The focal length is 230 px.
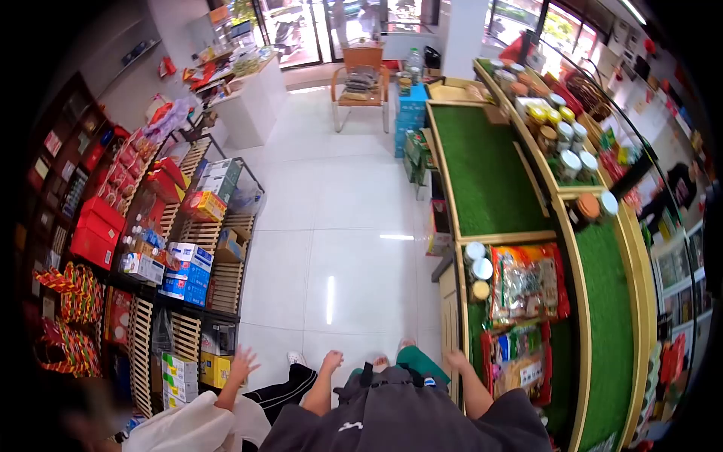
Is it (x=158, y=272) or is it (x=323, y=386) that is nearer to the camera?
(x=323, y=386)

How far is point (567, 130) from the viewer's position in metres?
0.611

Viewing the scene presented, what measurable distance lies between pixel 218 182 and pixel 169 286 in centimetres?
81.6

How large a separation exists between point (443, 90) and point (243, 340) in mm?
2706

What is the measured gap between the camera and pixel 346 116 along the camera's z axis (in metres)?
2.477

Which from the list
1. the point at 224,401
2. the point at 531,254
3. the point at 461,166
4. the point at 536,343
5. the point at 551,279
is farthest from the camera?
the point at 461,166

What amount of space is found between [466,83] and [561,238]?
2009mm

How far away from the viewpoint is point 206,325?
50.14 inches

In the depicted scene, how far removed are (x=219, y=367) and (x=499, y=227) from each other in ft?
6.363

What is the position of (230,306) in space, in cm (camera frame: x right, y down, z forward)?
(-108.0, 54.2, 150.8)

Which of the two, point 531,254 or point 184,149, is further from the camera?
point 184,149

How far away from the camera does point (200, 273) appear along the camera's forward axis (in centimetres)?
111.3

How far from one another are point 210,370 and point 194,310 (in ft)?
1.462

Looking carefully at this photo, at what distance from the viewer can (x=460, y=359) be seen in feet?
2.087

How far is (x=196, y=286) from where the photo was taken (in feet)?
3.448

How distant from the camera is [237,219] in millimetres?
1928

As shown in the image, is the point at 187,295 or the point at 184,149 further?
the point at 184,149

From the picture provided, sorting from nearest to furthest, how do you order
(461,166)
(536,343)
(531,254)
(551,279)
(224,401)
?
(224,401)
(536,343)
(551,279)
(531,254)
(461,166)

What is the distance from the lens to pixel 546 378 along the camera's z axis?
0.653m

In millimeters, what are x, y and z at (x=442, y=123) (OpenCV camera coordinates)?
(488, -755, 1357)

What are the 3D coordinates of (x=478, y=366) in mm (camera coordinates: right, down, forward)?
(490, 577, 835)

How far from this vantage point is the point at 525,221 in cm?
121.3

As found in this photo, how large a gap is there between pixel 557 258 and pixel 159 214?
2293 millimetres
